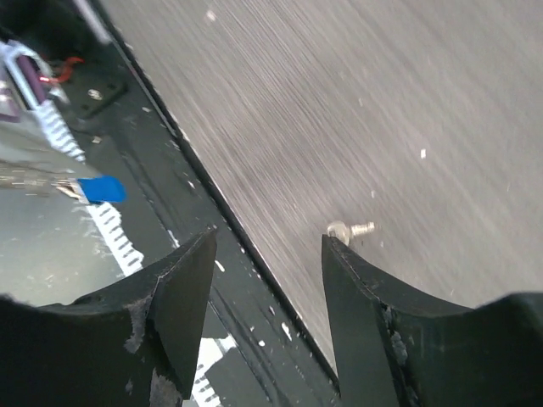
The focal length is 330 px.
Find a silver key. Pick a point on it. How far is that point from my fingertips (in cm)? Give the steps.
Where the fingertips would meet: at (266, 243), depth ~ 14.9 cm
Silver key: at (338, 229), depth ~ 32.8 cm
Forward = object depth - fingertip depth = 32.8 - 14.9 = 17.9 cm
Right of the fingertips ~ 6.7 cm
Down from the fingertips ~ 0.8 cm
Total distance = sqrt(forward**2 + right**2 + down**2) = sqrt(17.9**2 + 6.7**2 + 0.8**2) = 19.1 cm
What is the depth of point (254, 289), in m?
0.337
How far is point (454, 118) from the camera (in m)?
0.319
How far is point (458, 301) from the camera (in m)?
0.304
